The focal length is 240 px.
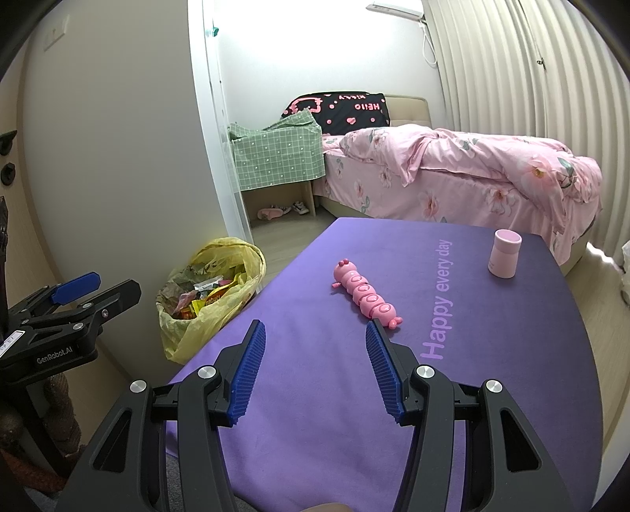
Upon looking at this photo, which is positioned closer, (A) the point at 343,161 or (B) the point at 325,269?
(B) the point at 325,269

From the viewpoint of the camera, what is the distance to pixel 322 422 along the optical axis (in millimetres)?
200

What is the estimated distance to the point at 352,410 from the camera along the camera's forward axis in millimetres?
206

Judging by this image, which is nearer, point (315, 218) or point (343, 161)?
point (343, 161)

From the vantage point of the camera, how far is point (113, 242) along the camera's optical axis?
0.42m

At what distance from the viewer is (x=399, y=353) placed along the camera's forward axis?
0.09 meters

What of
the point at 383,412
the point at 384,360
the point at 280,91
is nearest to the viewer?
the point at 384,360

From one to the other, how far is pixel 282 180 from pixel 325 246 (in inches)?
59.31

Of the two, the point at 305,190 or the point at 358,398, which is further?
the point at 305,190

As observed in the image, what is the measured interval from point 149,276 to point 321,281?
0.42m

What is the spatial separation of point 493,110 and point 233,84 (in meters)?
2.58

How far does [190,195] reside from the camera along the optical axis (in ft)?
1.50

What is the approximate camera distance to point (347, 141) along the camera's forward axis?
3.961 ft

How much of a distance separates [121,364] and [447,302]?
0.91 meters

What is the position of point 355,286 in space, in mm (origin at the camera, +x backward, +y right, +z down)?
(-343, 57, 31)

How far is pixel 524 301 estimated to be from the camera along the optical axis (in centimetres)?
26.2

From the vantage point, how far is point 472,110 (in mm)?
1850

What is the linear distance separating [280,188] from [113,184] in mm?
1906

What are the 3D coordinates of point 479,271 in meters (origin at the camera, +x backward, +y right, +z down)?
(-0.345, 0.277, 0.011)

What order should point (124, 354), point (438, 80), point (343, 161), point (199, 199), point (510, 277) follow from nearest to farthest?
point (510, 277)
point (199, 199)
point (124, 354)
point (343, 161)
point (438, 80)

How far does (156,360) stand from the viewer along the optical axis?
1.989 feet

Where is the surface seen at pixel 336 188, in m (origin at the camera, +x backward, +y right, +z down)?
(-1.704, 0.149, -0.554)

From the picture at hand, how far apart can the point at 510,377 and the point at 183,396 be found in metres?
0.29
